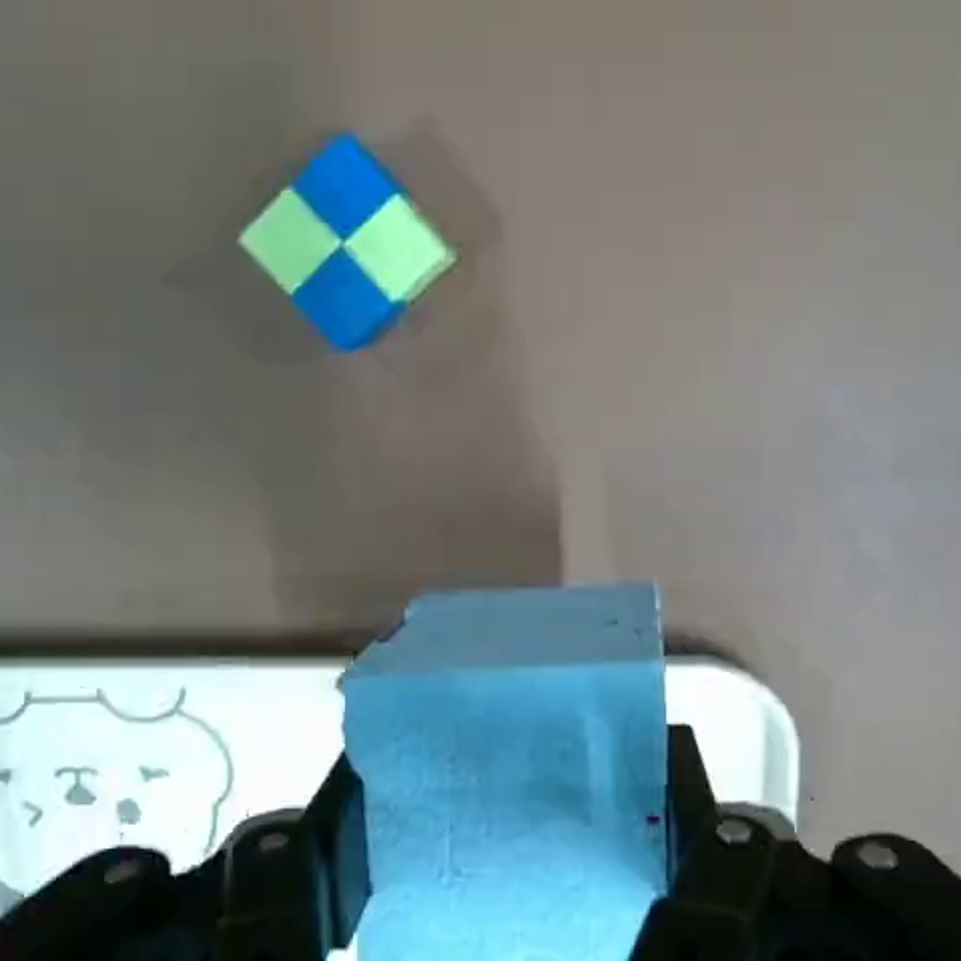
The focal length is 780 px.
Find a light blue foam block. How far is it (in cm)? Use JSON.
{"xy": [504, 731], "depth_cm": 12.5}
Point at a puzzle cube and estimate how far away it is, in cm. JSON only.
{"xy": [340, 239], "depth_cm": 20.1}
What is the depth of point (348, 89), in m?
0.212
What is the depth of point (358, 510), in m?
0.235
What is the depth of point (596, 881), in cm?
12.6
